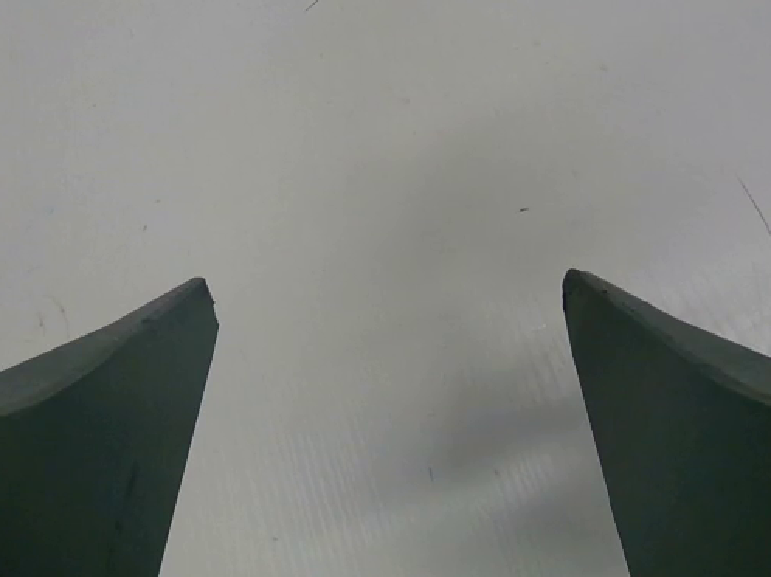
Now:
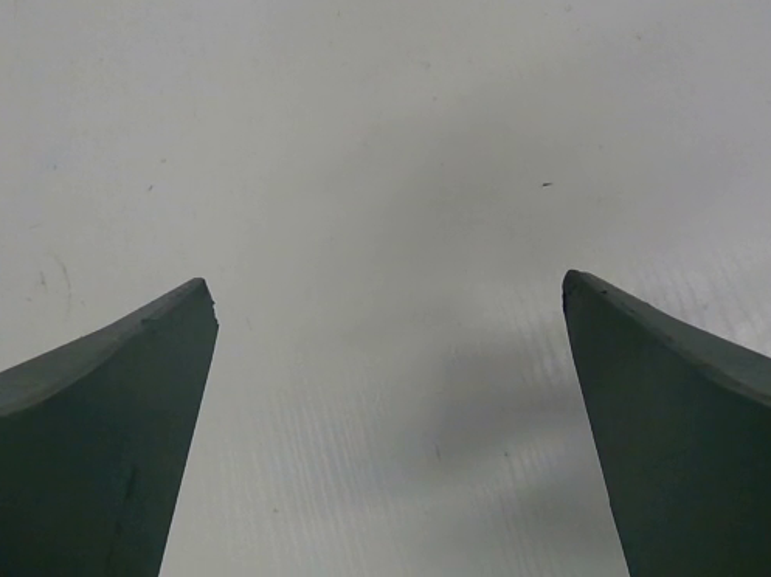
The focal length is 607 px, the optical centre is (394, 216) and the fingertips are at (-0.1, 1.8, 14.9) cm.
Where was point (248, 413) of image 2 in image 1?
[246, 440]
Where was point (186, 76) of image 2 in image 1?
[177, 117]
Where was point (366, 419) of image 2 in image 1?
[362, 443]
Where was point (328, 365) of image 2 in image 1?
[323, 390]
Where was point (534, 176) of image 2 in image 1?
[513, 201]
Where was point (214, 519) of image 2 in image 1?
[214, 549]
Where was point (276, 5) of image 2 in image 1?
[262, 48]
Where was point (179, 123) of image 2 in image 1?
[171, 162]
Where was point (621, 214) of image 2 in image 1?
[597, 234]
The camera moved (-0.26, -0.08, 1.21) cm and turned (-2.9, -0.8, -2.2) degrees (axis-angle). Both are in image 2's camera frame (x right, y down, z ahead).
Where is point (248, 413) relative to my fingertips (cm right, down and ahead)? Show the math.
In image 1: (246, 440)
Lens distortion: small, but the shift is too small to rely on once the turn is undone
Depth by eye ≈ 27.8 cm
Right of the camera = (x − centre x) × depth / focal length = (248 − 394) × 27.8 / 607 = -6.7 cm
Down from the camera = (y − centre y) × depth / focal length = (413 − 216) × 27.8 / 607 = 9.0 cm
Offset = (right, down, depth) − fingertips = (-6.7, 9.0, 27.8) − (-0.1, 1.8, 14.9) = (-6.6, 7.2, 12.9) cm
Between the fingers? no
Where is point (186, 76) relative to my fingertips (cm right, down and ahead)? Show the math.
In image 1: (177, 117)
Lens distortion: small
Corrected for the turn = (177, 117) rotated by (2.9, 0.8, 2.2) degrees = (189, 78)
Parallax in x = 189 − 186 = 3 px, too small to triangulate
Depth by eye ≈ 33.9 cm
Right of the camera = (x − centre x) × depth / focal length = (186 − 394) × 33.9 / 607 = -11.6 cm
Down from the camera = (y − centre y) × depth / focal length = (76 − 216) × 33.9 / 607 = -7.8 cm
Offset = (right, down, depth) − fingertips = (-11.6, -7.8, 33.9) − (-0.1, 1.8, 14.9) = (-11.5, -9.6, 19.0) cm
Between the fingers? no
